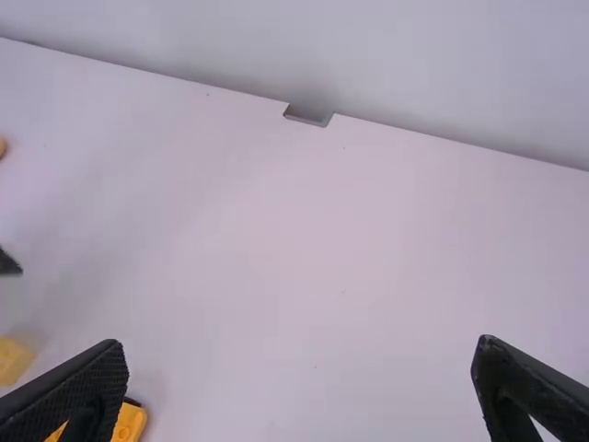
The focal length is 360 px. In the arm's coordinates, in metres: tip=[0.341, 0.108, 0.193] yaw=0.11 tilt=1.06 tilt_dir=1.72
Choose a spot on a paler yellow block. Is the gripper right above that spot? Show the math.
Paler yellow block: pixel (17, 356)
Where the gripper would land: (319, 434)
Offset right in the image ≈ -0.266 m
Offset up in the image ≈ 0.061 m
Image right, in the arm's axes = (cos(yaw), sin(yaw)) = (cos(0.11), sin(0.11)) = (0.994, 0.110)
Image up, in the arm's axes = (-sin(yaw), cos(yaw)) = (-0.110, 0.994)
Move = offset right × image right + offset up × image up = -0.266 × (0.994, 0.110) + 0.061 × (-0.110, 0.994) = (-0.271, 0.031) m
Goal = tip + move = (0.341, 0.108) + (-0.271, 0.031) = (0.070, 0.139) m
Distance to move = √((-0.271)² + 0.031²) = 0.273 m
Lined up (within 0.02 m)? 0.273 ≥ 0.02, so no
